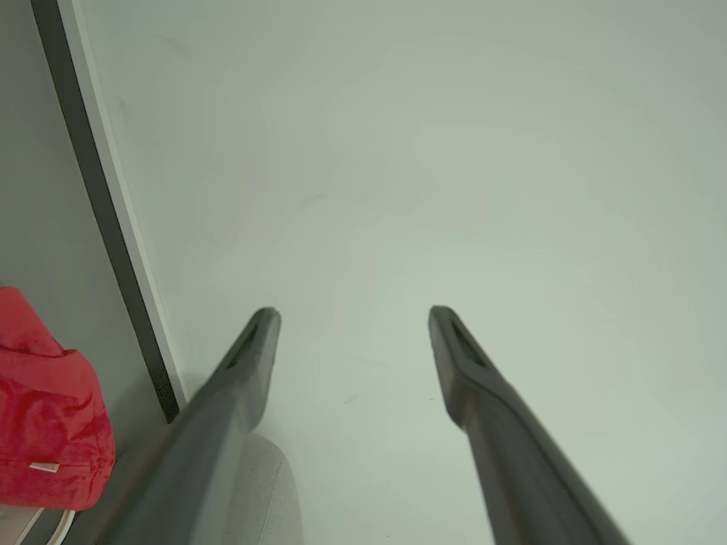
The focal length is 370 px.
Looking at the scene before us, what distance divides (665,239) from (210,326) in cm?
78.9

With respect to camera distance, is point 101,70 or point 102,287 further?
point 102,287

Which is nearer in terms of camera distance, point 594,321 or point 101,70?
point 101,70

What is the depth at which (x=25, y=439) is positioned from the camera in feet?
1.19

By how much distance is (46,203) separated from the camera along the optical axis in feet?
1.68

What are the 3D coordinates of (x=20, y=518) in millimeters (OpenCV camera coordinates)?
(-372, 266, 351)

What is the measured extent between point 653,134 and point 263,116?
0.53m

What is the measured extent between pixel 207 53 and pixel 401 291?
1.500ft

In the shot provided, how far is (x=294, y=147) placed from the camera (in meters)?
0.55

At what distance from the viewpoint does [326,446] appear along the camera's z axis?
854 millimetres

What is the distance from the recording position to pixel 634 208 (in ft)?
1.83

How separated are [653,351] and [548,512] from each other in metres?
0.79

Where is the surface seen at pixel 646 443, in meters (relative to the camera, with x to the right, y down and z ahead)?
(0.594, 0.360, 0.767)

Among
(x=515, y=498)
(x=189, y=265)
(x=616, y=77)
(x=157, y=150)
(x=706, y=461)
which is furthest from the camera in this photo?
(x=706, y=461)

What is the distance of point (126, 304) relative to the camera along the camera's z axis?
69.0cm

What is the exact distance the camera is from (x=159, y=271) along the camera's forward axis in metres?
0.66

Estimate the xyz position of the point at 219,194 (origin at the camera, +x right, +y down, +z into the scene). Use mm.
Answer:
(-230, -126, 585)

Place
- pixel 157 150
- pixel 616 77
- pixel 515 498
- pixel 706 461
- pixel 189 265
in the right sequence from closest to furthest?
1. pixel 515 498
2. pixel 616 77
3. pixel 157 150
4. pixel 189 265
5. pixel 706 461

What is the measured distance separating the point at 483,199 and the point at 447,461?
24.33 inches

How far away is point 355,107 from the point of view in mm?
516

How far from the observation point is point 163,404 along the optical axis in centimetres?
81.6

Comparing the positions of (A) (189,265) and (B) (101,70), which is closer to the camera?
(B) (101,70)

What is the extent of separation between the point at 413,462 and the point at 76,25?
1010 mm
